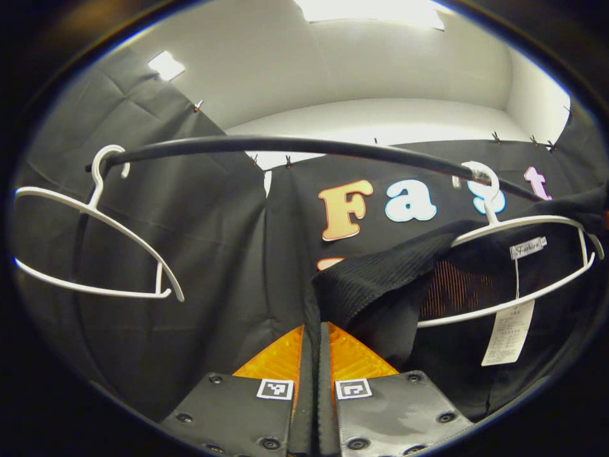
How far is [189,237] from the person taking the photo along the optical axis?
0.657 meters

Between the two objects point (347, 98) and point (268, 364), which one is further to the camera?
point (347, 98)

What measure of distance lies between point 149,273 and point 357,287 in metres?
0.631

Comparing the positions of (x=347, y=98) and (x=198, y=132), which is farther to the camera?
(x=347, y=98)

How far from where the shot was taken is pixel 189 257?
637mm

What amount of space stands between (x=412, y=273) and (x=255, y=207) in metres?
1.031

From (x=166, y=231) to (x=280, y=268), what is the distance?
57.0cm

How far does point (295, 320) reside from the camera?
841 mm

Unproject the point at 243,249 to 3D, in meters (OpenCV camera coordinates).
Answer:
(-0.284, 0.109, 0.916)

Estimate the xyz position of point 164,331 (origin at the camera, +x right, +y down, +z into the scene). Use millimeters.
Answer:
(-457, 371, 454)

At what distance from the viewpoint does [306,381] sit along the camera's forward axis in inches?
2.23

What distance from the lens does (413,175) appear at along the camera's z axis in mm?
848

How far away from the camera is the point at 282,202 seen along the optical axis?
1.125m

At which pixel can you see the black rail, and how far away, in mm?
[291, 145], 174 mm

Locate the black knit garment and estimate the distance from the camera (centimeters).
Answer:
(379,279), 11.7 centimeters

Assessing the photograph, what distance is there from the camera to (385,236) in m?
0.793

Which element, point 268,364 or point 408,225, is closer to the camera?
point 268,364

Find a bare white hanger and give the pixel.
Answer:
(94, 209)

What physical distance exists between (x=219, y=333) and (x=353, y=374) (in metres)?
0.779

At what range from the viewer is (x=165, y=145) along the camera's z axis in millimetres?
164
